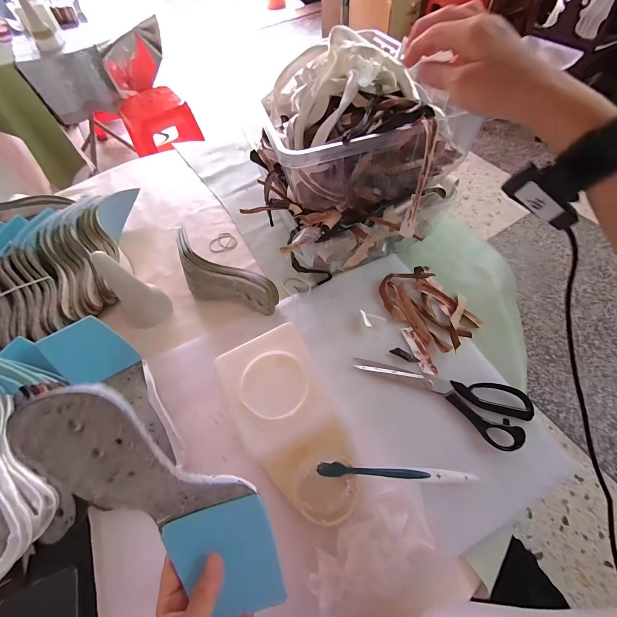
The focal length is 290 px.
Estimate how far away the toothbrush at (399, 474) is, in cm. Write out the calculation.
Edge pixels: (316, 469), (476, 476)
True size across the view ≈ 17.3 cm
Size in the image = sqrt((476 - 316)^2 + (476 - 469)^2) = 160 px
Distance = focal length * true size / size in the image = 290 * 17.3 / 160 = 31.4 cm
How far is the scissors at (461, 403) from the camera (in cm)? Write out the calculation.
Edge pixels: (354, 358), (517, 450)
True size across the view ≈ 24.6 cm
Size in the image = sqrt((517 - 354)^2 + (450 - 358)^2) = 187 px
Distance = focal length * true size / size in the image = 290 * 24.6 / 187 = 38.1 cm
